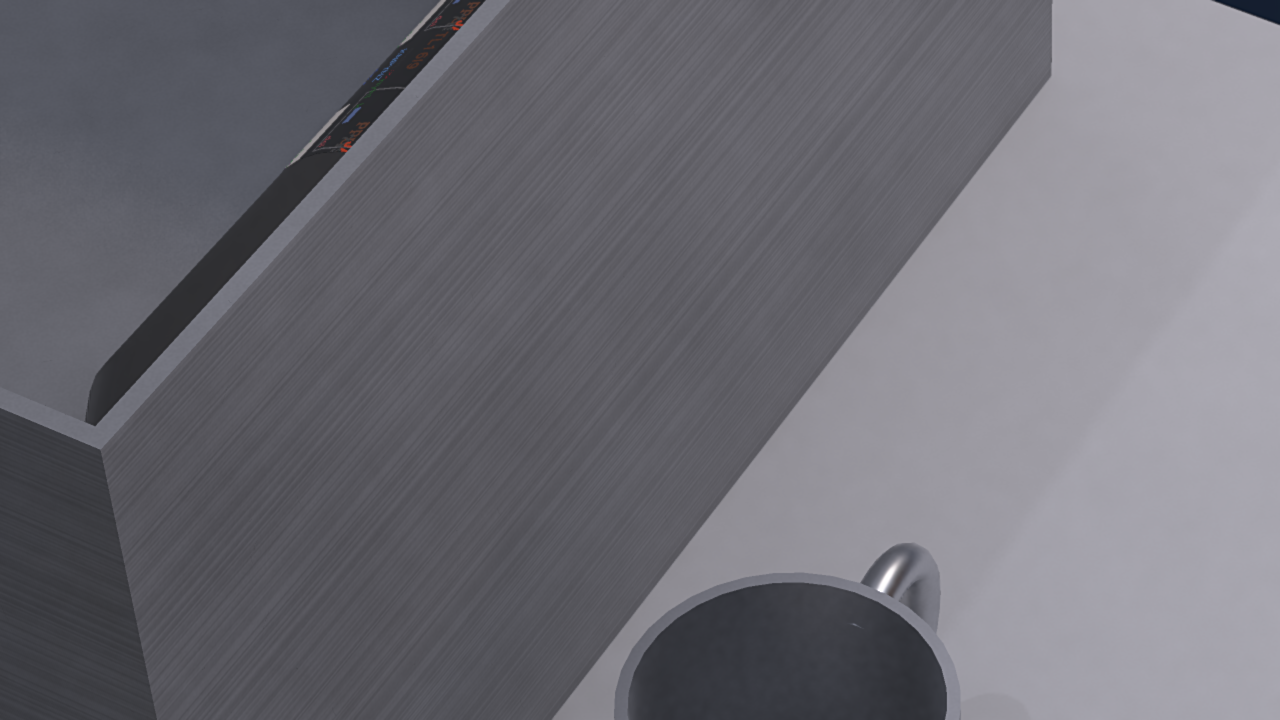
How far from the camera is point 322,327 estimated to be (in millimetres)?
916

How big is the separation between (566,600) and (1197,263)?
0.719ft

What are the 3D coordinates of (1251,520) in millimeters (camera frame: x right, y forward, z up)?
(154, 1121, -40)

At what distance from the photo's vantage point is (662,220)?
1.05 meters

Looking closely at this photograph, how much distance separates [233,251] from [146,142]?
6.39 inches

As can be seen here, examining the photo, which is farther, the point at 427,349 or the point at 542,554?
the point at 542,554

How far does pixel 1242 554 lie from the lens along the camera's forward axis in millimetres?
1114

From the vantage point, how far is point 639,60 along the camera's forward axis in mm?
1006

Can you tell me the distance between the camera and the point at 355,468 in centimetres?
95.1

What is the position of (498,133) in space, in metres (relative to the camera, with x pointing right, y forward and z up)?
(-0.030, 0.957, 0.049)

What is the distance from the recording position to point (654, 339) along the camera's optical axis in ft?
3.50

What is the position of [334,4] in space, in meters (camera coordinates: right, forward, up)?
(-0.088, 1.279, 0.102)

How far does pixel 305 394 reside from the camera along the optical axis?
0.92m

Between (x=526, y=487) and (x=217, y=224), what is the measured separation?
217 mm

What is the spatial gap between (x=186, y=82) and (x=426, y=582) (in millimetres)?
299

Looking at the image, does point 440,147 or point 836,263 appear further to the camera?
point 836,263

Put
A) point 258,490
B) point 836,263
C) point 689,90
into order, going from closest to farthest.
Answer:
1. point 258,490
2. point 689,90
3. point 836,263

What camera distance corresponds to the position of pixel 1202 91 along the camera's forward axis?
1.24 metres

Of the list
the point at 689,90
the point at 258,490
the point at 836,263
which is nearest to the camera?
the point at 258,490

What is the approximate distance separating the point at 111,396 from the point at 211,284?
0.121 feet

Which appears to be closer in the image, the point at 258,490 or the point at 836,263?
the point at 258,490

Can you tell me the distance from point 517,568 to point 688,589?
0.282 feet

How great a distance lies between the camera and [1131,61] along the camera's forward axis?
4.089 feet
